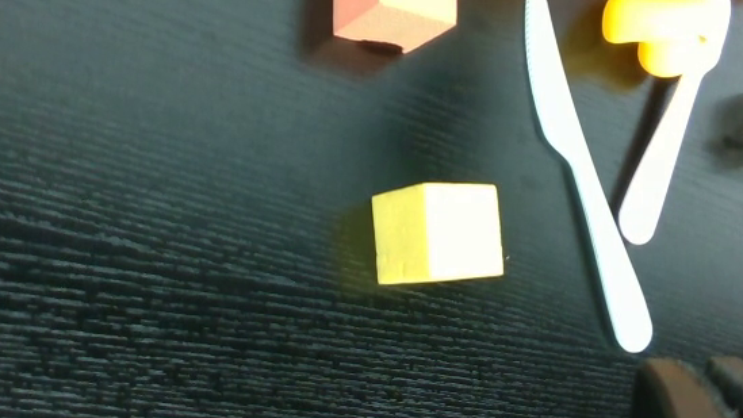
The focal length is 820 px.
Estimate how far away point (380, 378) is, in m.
0.332
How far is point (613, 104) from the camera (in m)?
0.437
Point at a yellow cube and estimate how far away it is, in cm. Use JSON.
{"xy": [435, 229], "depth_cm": 31.2}
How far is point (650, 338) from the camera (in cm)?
41.1
